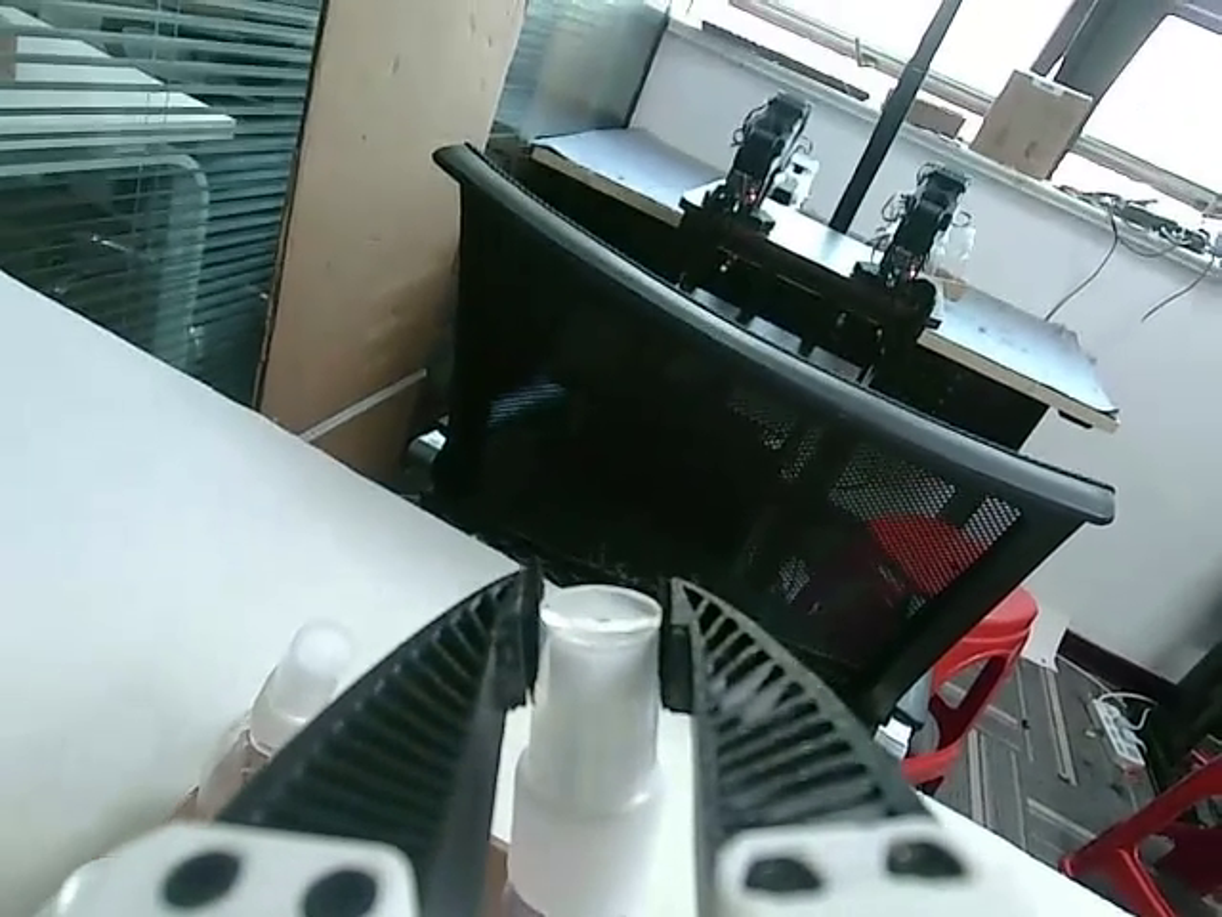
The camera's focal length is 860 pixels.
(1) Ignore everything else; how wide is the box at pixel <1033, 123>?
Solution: About 19 centimeters.
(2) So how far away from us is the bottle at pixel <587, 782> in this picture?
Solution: Around 14 centimeters.
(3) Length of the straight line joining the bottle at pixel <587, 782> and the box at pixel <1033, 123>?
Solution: Best guess: 217 centimeters.
